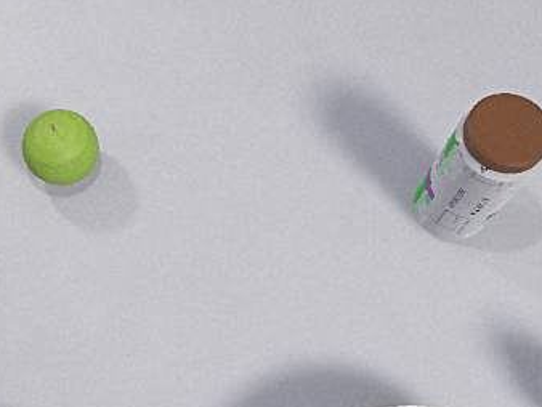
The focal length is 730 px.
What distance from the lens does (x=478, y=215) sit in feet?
1.908

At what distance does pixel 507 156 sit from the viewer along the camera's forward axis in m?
0.513

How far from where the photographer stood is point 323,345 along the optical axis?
23.16 inches

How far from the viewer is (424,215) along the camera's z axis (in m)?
0.621

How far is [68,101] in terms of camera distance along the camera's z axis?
660mm

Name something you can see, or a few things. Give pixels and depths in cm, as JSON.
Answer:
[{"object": "jar", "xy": [483, 165], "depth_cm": 52.3}]

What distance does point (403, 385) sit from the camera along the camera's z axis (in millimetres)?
581
